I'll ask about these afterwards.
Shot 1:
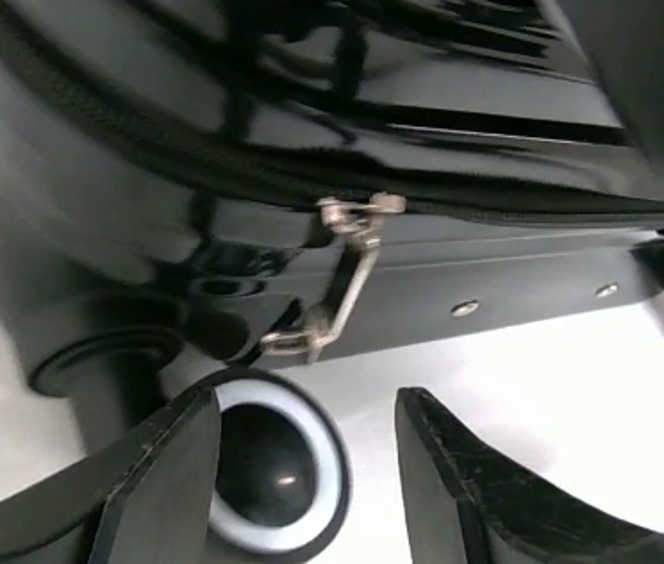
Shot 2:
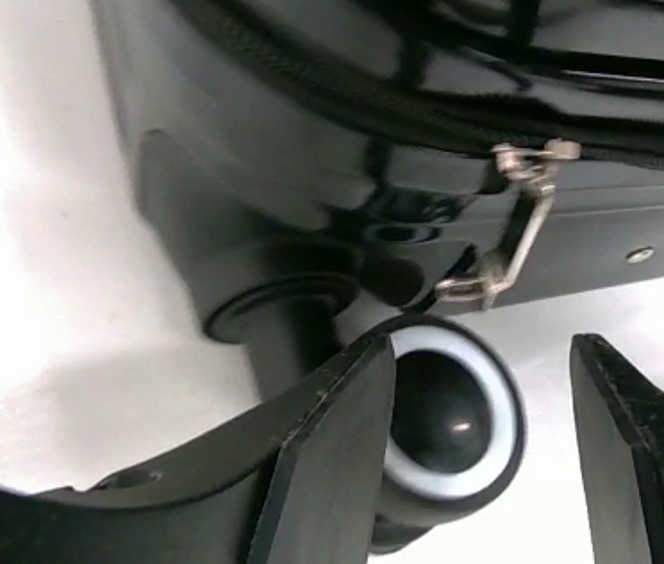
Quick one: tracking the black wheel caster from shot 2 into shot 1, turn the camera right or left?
left
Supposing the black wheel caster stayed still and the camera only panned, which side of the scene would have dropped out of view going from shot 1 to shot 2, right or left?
right
